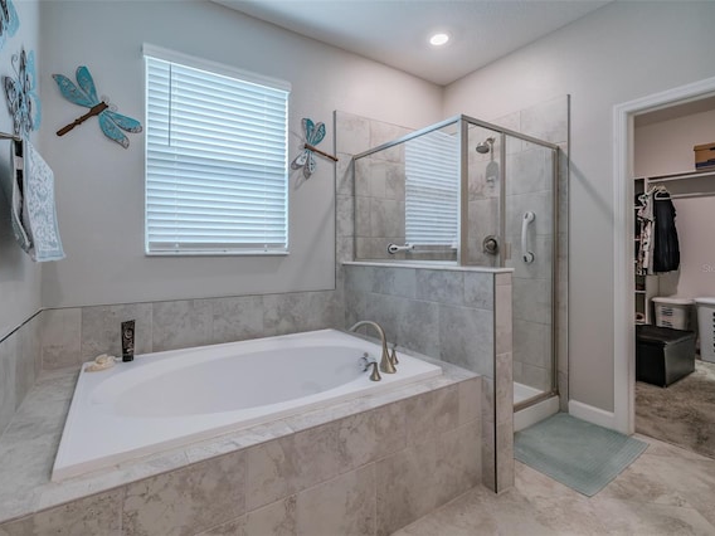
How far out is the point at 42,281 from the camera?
1750 millimetres

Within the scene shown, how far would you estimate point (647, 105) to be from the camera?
7.09ft

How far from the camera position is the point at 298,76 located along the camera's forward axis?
98.7 inches

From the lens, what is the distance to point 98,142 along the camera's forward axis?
1.87m

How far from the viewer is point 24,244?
1.10 metres

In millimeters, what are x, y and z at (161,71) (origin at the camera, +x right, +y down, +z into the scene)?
(-1123, -1129, 2037)

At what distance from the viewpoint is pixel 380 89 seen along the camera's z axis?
2.93 meters

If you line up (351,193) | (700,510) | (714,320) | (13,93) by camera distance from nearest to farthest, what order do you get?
(13,93), (700,510), (351,193), (714,320)

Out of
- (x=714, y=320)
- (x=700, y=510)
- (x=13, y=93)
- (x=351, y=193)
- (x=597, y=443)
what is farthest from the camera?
(x=714, y=320)

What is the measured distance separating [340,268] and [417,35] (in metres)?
1.74

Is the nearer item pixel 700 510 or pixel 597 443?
pixel 700 510

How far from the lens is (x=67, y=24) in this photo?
1781mm

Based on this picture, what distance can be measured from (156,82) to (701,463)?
11.8 feet

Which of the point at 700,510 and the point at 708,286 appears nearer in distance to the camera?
the point at 700,510

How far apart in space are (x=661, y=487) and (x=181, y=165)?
9.85ft

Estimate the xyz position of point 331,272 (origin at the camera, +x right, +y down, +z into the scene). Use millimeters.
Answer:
(-194, 32, 2670)

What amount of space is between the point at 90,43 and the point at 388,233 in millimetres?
2087

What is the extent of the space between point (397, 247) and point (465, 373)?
1155 mm

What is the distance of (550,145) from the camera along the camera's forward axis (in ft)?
8.29

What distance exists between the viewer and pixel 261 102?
2.35 meters

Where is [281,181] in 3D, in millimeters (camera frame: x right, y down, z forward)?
(-522, -587, 2449)

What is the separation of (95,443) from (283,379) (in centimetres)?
118

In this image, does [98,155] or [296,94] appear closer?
[98,155]
